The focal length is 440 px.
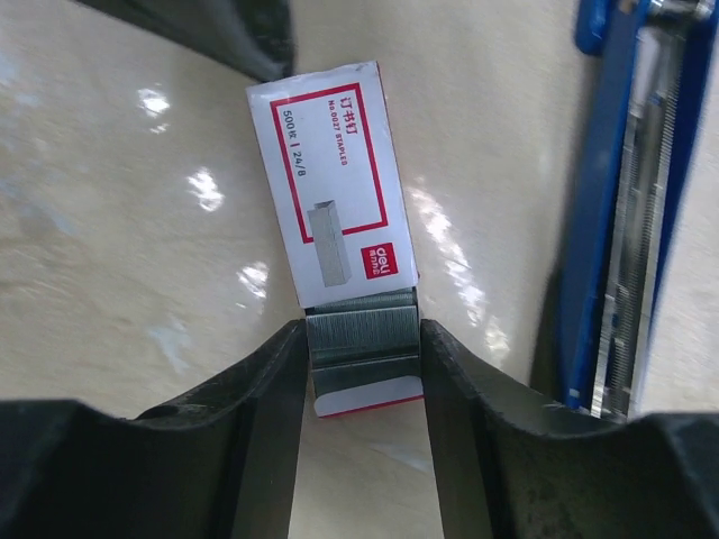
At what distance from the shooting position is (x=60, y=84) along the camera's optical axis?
13.7 centimetres

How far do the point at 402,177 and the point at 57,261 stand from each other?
117 millimetres

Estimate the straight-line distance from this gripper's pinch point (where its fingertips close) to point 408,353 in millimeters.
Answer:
17

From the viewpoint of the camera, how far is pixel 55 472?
1.38 inches

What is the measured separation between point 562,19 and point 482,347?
112 millimetres

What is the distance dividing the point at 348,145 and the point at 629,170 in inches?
3.20

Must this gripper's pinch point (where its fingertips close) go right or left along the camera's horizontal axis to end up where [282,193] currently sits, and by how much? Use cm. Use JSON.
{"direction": "left", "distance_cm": 2.3}

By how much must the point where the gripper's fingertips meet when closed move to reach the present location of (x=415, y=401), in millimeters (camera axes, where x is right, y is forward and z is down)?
(18, 10, 27)

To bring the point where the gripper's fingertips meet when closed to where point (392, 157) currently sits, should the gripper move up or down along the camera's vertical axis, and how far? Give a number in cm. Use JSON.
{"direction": "up", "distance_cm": 5.2}

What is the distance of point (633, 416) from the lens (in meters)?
0.14

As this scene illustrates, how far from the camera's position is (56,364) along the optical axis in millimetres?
150

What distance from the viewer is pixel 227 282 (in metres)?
0.15

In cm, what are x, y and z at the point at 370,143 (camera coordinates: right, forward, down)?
(0.0, 12.5, -3.8)

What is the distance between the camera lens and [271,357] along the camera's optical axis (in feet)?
0.35

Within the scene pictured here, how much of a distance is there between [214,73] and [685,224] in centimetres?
16.9

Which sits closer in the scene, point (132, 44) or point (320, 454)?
point (132, 44)

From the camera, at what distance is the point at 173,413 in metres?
0.07

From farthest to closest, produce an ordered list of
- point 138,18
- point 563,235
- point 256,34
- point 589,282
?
1. point 563,235
2. point 589,282
3. point 256,34
4. point 138,18

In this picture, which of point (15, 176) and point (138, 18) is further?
point (15, 176)

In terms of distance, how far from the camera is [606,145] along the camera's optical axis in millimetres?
129

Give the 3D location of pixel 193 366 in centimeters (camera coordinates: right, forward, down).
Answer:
(-6.1, 15.3, 3.1)

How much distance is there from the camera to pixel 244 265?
14.8cm

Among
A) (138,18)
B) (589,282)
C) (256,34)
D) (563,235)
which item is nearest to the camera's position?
(138,18)

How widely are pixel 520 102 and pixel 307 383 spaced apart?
0.12 meters

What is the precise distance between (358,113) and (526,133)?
0.199ft

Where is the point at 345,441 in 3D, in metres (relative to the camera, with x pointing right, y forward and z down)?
(-0.008, 0.160, 0.060)
